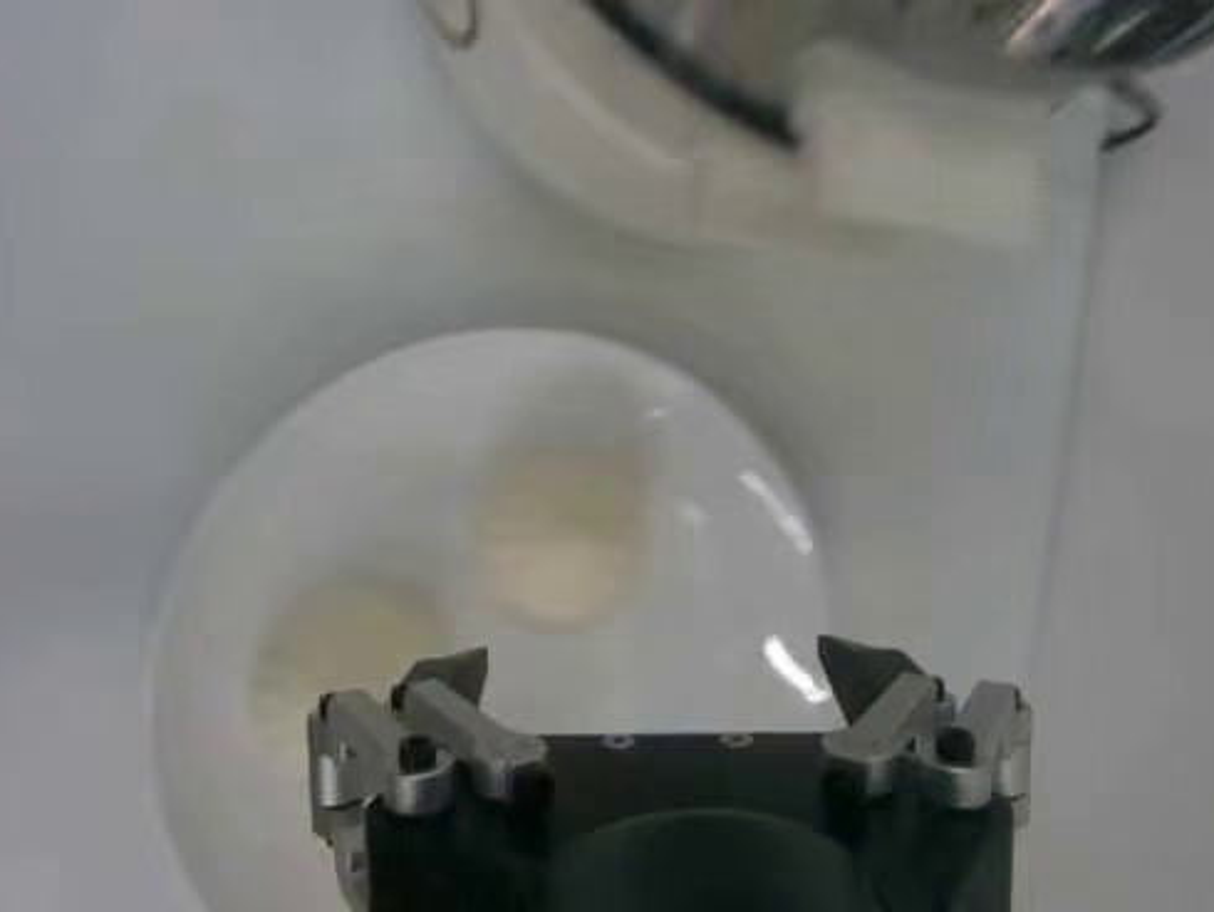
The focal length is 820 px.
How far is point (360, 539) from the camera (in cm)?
36.6
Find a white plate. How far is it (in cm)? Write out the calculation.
Location: (335, 578)
Edges: (152, 710), (782, 476)
Size in the image = sqrt((782 - 152)^2 + (710 - 476)^2) = 672 px
Real size ≈ 30.7 cm
Depth = focal length * real size / size in the image = 820 * 30.7 / 672 = 37.5 cm
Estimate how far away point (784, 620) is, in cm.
43.0
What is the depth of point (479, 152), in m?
0.392
